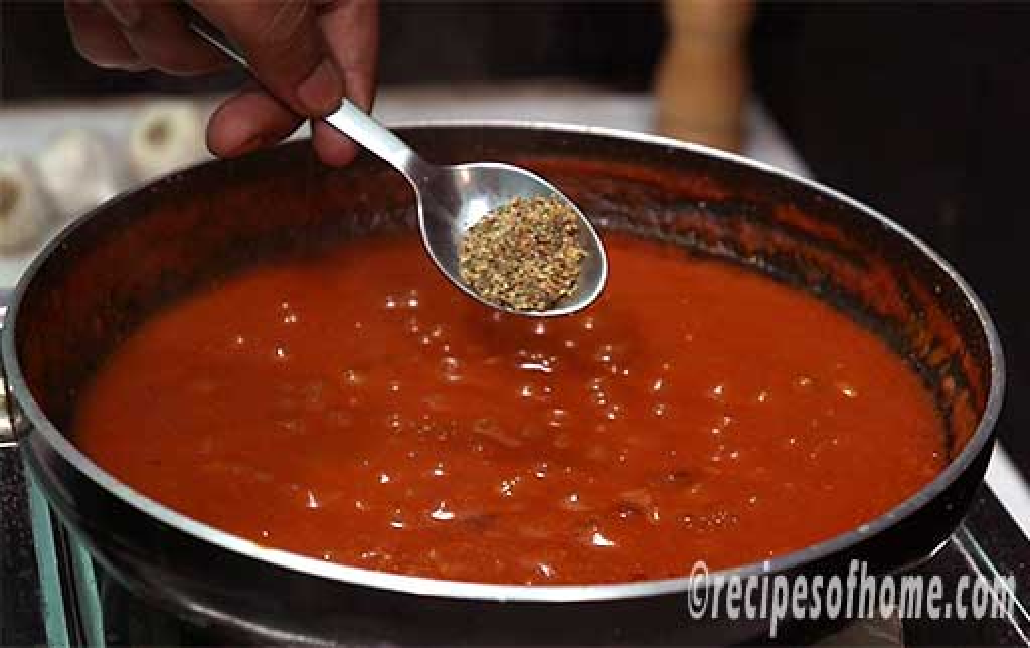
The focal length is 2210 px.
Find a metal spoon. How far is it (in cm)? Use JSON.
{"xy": [455, 196], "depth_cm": 56.9}
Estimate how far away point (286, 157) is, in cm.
57.9
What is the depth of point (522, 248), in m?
0.551
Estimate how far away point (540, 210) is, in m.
0.557
